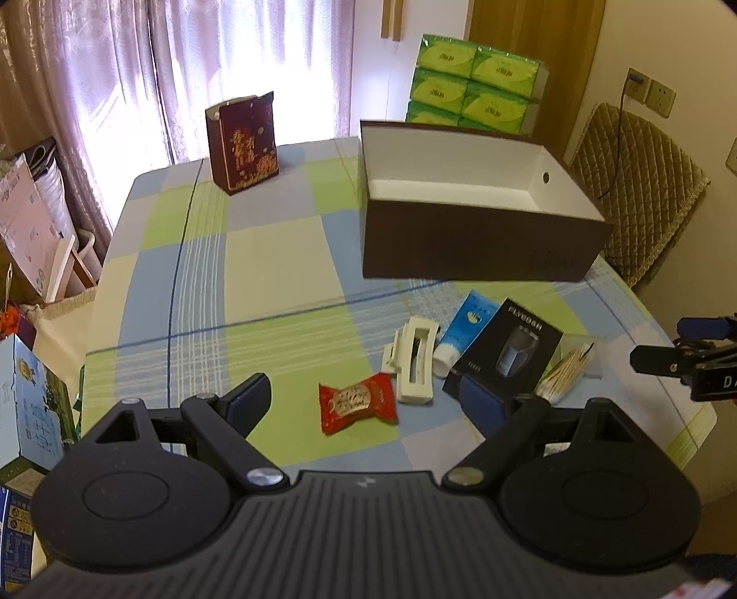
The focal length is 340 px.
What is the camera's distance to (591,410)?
3.14 inches

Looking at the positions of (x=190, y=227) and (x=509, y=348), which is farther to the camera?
(x=190, y=227)

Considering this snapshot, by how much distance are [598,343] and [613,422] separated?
37.0 centimetres

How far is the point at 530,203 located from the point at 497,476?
595 mm

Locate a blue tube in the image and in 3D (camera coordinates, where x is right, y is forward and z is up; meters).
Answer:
(465, 330), at (0.099, 0.350, -0.036)

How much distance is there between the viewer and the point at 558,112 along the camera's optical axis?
0.804 metres

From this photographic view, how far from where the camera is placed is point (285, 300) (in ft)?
1.242

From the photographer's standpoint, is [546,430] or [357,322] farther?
[357,322]

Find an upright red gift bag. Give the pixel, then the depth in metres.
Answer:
[242, 141], 0.441 metres

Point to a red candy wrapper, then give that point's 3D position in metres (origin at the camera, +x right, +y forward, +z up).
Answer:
[357, 403], at (-0.012, 0.284, -0.092)

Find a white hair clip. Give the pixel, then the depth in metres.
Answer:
(415, 362), 0.309 metres

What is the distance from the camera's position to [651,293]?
2.523 ft

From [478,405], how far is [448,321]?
27.1 cm

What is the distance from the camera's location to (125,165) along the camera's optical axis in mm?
1029

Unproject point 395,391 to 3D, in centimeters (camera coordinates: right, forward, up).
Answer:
(2.2, 30.6, -8.7)

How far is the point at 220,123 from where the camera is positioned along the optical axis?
1.297ft

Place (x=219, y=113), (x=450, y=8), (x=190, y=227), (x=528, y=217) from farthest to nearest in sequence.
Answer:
(x=450, y=8) → (x=190, y=227) → (x=219, y=113) → (x=528, y=217)

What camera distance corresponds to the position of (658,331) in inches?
15.23

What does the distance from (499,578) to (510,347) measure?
11.65 inches

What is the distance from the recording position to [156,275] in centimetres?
38.0

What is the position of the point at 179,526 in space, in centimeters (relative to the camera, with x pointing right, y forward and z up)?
(-3.2, 4.1, -3.9)

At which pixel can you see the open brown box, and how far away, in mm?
(475, 217), 339 mm
